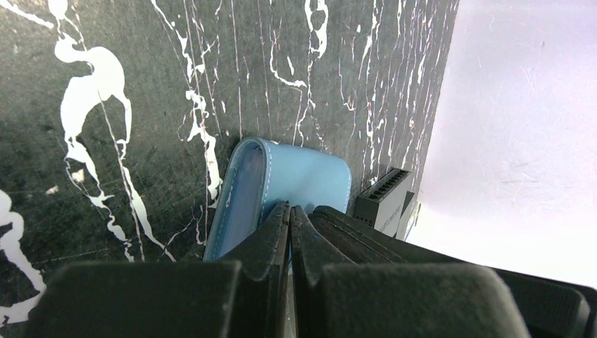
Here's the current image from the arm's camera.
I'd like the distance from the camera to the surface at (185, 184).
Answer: 12.2 cm
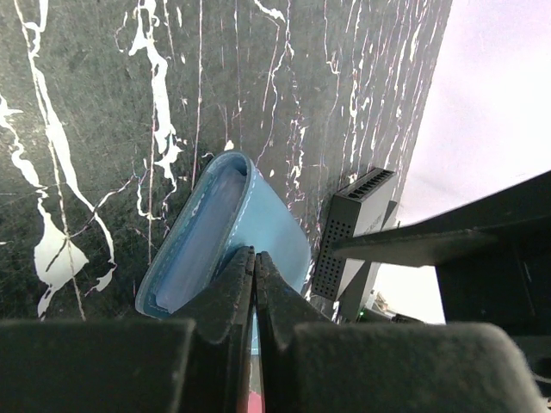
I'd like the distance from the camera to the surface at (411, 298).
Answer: 96.9 cm
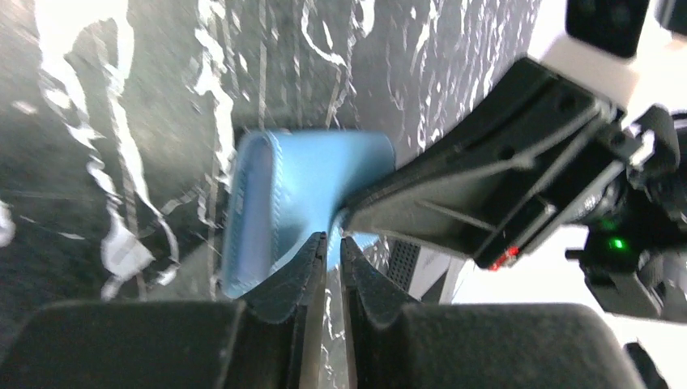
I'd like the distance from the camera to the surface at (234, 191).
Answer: 14.2 cm
